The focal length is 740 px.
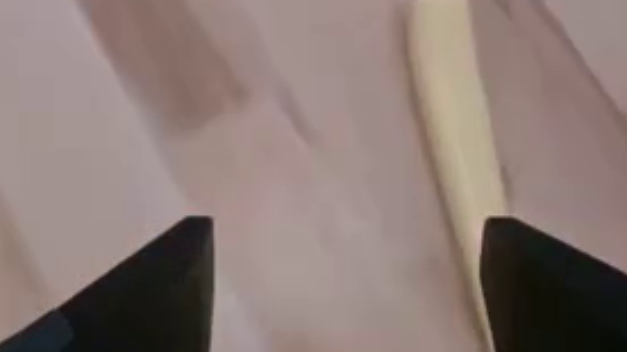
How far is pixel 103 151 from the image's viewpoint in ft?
0.670

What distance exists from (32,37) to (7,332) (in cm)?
8.3

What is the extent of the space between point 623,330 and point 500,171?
0.153 metres

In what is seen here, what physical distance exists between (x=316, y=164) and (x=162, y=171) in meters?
0.044

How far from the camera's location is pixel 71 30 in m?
0.211

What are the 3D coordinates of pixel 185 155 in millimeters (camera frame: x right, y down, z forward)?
(-37, -6, 208)

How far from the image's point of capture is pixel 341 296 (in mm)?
205

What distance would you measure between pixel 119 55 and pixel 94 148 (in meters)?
0.029

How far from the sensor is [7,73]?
0.205 m

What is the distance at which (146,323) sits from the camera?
0.237 feet

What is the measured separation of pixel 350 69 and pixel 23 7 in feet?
0.324

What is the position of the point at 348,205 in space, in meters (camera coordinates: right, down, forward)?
(0.010, 0.008, 0.212)

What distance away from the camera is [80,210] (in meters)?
0.199

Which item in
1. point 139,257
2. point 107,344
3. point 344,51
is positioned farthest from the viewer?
point 344,51

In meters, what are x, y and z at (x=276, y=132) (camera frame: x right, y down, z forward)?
(-0.011, -0.013, 0.214)

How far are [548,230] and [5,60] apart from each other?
0.541 ft

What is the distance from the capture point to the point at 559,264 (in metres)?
0.088

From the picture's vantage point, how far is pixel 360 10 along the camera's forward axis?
0.228 meters

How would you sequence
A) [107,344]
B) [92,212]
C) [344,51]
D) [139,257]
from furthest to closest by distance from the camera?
[344,51]
[92,212]
[139,257]
[107,344]

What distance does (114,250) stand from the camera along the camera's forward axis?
7.80 inches

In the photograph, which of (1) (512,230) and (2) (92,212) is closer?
(1) (512,230)

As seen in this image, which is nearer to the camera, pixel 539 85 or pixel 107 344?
pixel 107 344

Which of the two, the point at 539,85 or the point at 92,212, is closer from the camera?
the point at 92,212
